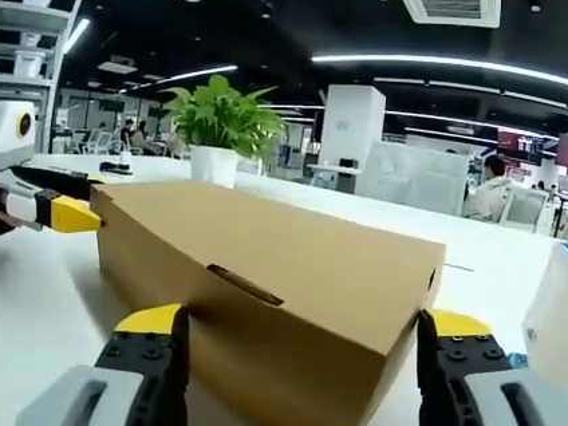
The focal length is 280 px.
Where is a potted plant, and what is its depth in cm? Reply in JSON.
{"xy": [221, 122], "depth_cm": 74.2}
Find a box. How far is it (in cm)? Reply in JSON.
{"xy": [304, 300], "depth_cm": 9.6}
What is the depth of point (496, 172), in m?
2.24
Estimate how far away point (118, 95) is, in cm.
499.4
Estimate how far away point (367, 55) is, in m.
3.94
